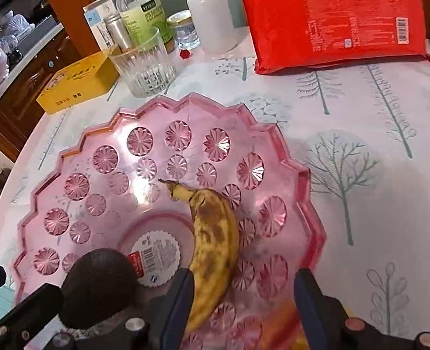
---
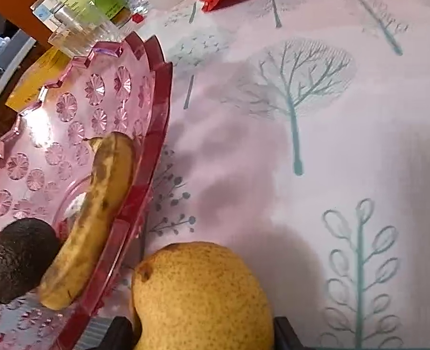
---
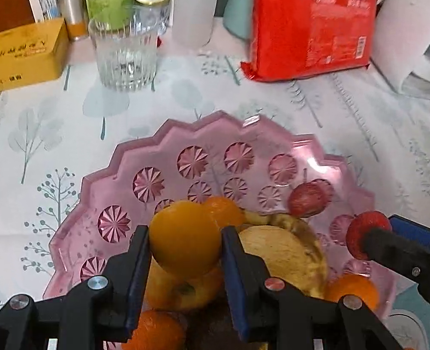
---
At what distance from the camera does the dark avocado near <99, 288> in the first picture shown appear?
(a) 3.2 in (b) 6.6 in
b
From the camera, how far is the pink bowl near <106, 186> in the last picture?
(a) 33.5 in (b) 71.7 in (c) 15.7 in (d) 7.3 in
d
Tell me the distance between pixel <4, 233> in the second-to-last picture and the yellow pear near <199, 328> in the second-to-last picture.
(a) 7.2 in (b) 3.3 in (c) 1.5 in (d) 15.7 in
a
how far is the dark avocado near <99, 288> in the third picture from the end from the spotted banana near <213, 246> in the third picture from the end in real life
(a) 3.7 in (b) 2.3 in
a
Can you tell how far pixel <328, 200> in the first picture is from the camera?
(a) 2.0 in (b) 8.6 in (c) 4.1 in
b
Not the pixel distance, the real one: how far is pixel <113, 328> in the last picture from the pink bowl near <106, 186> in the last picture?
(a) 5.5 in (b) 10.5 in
a
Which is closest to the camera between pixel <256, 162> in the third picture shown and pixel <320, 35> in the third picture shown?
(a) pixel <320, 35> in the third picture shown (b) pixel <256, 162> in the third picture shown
b
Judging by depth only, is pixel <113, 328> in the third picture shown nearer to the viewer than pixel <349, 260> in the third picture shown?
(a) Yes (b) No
a
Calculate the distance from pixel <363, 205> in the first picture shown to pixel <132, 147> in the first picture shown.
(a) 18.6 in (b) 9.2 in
b
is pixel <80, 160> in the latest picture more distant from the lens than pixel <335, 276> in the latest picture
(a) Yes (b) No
a
